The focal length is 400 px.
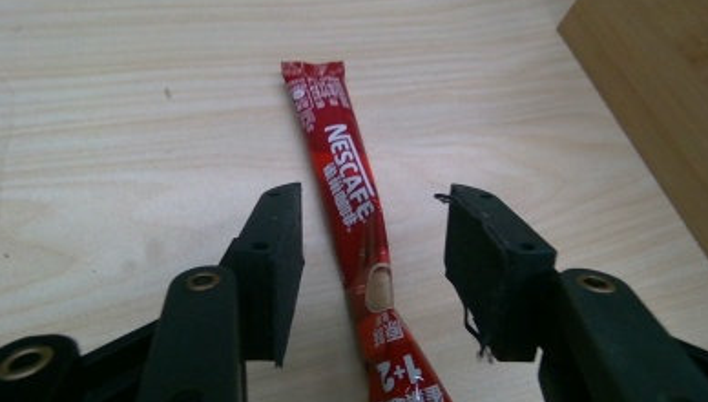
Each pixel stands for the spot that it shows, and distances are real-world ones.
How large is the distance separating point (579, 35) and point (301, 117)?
0.15 meters

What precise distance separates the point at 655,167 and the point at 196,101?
0.637 feet

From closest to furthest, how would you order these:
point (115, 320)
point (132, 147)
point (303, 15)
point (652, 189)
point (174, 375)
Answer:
1. point (174, 375)
2. point (115, 320)
3. point (132, 147)
4. point (652, 189)
5. point (303, 15)

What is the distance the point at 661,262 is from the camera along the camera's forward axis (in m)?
0.15

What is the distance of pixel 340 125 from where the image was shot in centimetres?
14.8

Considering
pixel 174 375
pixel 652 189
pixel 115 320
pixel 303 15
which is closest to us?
pixel 174 375

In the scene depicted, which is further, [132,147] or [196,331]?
[132,147]

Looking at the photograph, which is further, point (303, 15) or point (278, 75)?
point (303, 15)

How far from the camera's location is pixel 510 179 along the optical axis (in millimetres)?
161

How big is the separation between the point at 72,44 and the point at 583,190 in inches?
8.75

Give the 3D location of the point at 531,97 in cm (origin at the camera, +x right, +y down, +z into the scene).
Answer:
(8.3, -4.8, 18.5)

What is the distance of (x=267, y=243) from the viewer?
78 mm

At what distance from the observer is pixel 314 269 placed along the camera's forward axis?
0.13m

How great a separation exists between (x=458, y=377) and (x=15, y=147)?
0.17 metres

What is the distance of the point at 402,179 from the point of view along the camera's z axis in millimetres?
154

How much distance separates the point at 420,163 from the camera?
6.25 inches

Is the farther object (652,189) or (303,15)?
(303,15)

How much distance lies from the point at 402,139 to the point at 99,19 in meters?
0.14

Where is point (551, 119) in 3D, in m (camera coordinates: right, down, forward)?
(0.089, -0.037, 0.180)

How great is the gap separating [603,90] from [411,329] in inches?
5.93

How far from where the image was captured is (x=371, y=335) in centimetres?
11.0

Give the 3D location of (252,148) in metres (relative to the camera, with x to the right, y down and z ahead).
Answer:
(-0.039, -0.020, 0.151)

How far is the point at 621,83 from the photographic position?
180 millimetres
